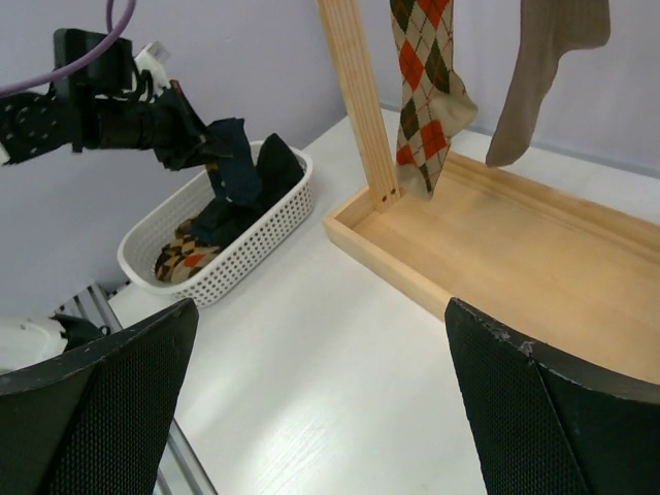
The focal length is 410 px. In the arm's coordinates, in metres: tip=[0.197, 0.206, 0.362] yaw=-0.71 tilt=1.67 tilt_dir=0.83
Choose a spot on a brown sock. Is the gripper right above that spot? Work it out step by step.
Brown sock: pixel (555, 26)
Going straight down, the gripper lands: below the picture
Gap right in the picture ≈ 0.211 m
Gap up in the picture ≈ 0.324 m
Picture right, in the arm's axes = (cos(yaw), sin(yaw)) = (cos(-0.71), sin(-0.71)) = (0.758, -0.652)
Picture up, in the arm's axes = (-sin(yaw), cos(yaw)) = (0.652, 0.758)
Move = gap right · picture right + gap up · picture up = 0.211 · (0.758, -0.652) + 0.324 · (0.652, 0.758) = (0.371, 0.108) m
Target = tip + move = (0.197, 0.206) + (0.371, 0.108) = (0.568, 0.314) m
Length of the move = √(0.371² + 0.108²) = 0.386 m
Lined up (within 0.02 m)? 0.386 ≥ 0.02, so no
